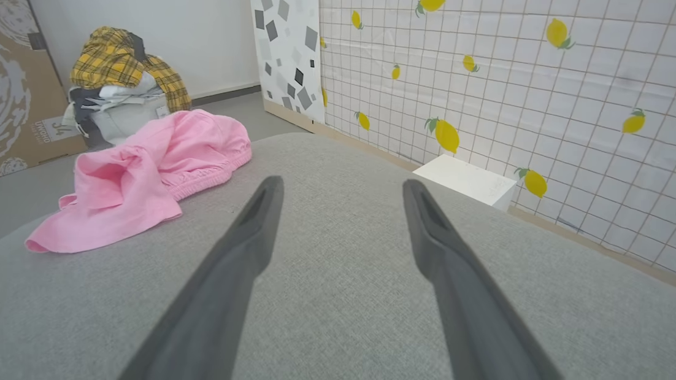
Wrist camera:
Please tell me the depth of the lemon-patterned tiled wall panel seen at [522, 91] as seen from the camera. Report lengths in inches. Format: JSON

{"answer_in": 27.2}

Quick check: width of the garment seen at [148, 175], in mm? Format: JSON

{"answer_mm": 96}

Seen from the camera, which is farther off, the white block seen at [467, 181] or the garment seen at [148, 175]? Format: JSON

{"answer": "white block"}

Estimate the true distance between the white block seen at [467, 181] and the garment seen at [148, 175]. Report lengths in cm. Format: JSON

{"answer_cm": 71.2}

